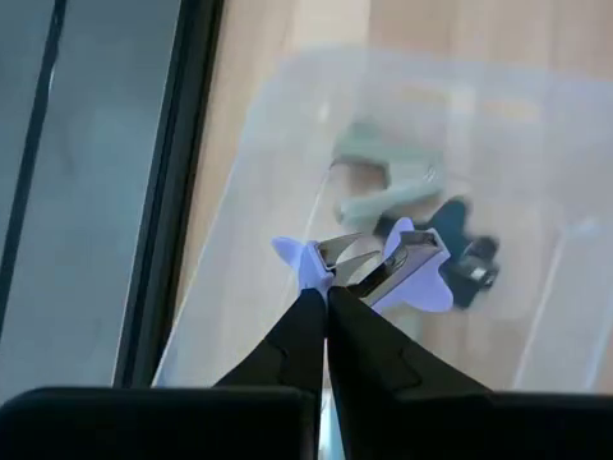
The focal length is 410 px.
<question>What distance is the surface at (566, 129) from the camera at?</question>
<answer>Maybe 20.4 centimeters.</answer>
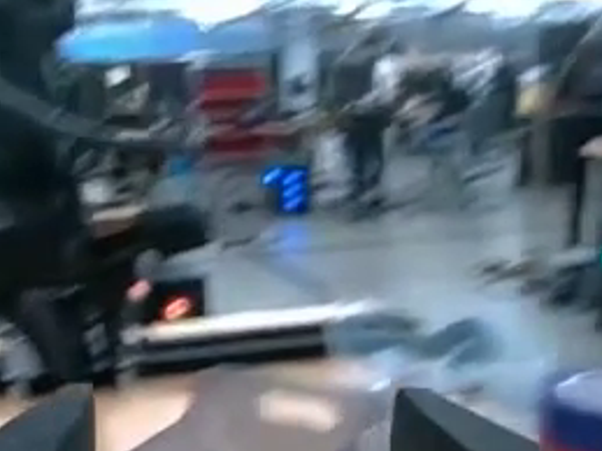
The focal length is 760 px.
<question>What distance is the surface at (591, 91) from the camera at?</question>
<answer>Maybe 459.4 centimeters.</answer>
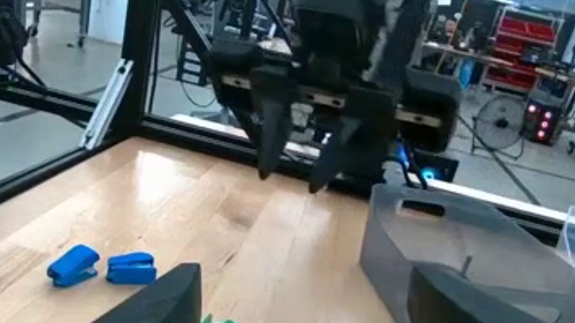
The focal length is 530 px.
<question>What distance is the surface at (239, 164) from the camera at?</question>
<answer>Maybe 76.7 centimeters.</answer>
